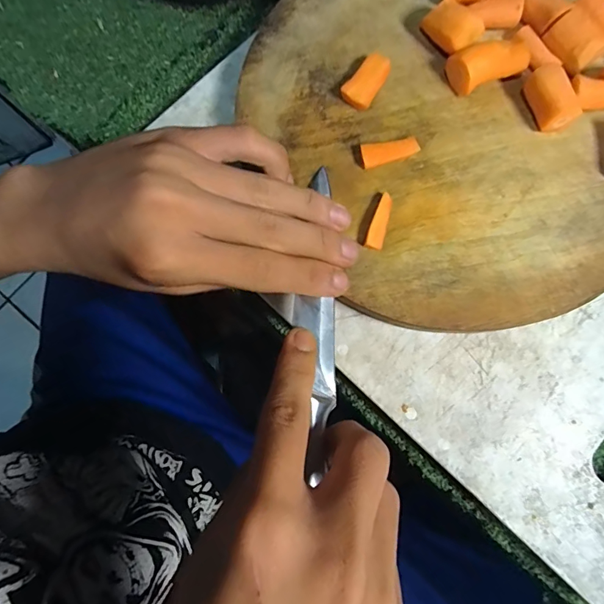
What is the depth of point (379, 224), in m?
0.208
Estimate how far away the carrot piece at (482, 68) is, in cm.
22.2
